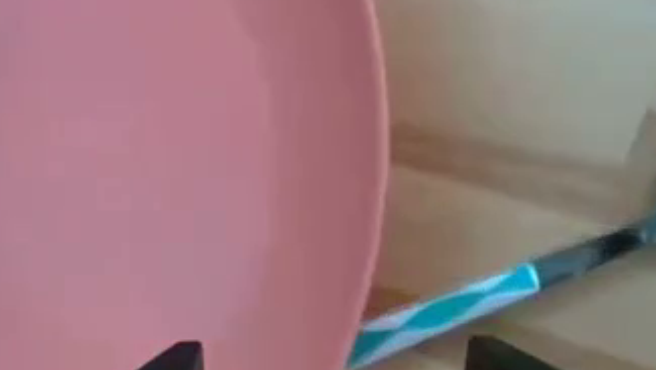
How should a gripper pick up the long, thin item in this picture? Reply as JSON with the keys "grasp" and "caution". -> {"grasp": "Close the jaws across its narrow width on the exposed part", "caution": "One end is hidden by the pink object, so lift gently in case it catches"}
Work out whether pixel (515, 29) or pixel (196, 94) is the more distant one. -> pixel (196, 94)
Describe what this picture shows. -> A close-up view shows a smooth pink rounded object, perhaps a plate or shallow dish, beside a thin teal, white and black item on a light wood-like surface.
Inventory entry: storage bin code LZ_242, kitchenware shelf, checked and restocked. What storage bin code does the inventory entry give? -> LZ_242
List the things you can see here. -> Pink dish-like object, thin patterned stick-like item, light wood-like surface, dark gripper tips
